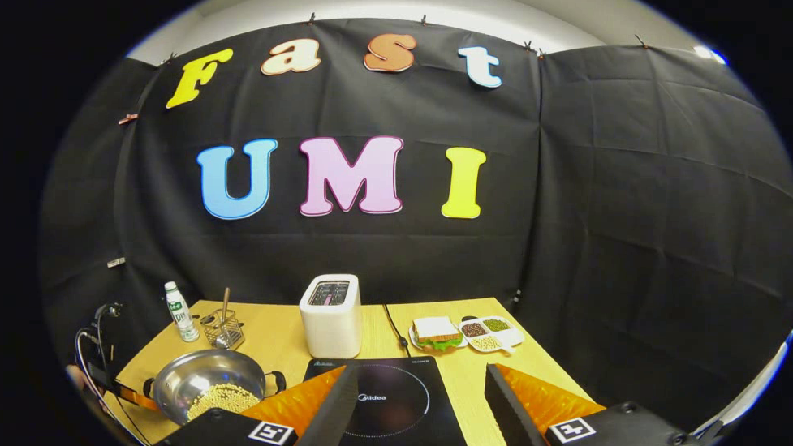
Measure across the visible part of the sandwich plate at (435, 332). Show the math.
Physical size ≈ 12.7 cm
Edges: (411, 336), (461, 332)
Apparent size = √((461 − 411)² + (336 − 332)²) = 50 px
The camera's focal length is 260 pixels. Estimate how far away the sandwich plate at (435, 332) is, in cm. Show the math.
Depth = focal length × physical size ÷ apparent size = 260 × 12.7 ÷ 50 = 66.0 cm
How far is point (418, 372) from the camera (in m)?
0.482
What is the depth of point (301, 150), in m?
0.795
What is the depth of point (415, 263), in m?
1.042
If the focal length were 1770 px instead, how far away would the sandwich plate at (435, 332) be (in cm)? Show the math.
Depth = focal length × physical size ÷ apparent size = 1770 × 12.7 ÷ 50 = 449.6 cm
